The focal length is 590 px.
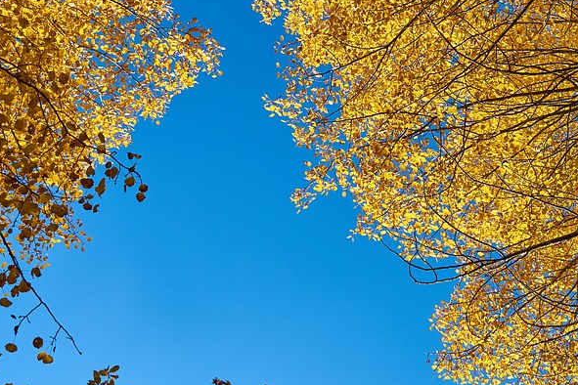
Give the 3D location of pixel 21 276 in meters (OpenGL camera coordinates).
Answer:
(-1.35, -0.41, -3.01)

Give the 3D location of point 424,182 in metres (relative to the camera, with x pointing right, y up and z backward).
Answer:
(1.65, 0.14, -7.13)

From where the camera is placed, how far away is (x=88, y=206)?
3.89 m

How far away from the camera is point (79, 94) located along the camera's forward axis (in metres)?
7.40

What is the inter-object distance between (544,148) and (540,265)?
12.6 ft

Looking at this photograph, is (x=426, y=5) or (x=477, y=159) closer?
(x=426, y=5)

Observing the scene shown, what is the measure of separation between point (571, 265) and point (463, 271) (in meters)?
0.69

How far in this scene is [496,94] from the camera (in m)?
6.31

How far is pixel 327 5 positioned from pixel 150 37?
2.81m

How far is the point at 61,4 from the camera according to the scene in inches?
241

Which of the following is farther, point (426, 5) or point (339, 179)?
point (339, 179)

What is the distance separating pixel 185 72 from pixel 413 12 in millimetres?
3099

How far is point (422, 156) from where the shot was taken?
7.50 metres

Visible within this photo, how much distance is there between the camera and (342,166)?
8.33m

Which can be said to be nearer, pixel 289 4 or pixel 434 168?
pixel 434 168

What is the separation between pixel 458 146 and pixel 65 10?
4882 millimetres

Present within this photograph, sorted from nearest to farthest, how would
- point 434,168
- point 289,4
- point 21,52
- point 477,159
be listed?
point 21,52
point 434,168
point 477,159
point 289,4

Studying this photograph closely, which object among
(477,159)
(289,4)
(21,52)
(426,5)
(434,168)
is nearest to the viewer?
(426,5)

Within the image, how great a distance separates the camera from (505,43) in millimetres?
7321

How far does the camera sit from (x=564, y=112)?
3643 mm

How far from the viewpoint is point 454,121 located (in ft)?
19.3

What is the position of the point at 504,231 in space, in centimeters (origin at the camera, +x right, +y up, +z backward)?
(290, -50, -796)

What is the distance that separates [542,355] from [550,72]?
167 inches
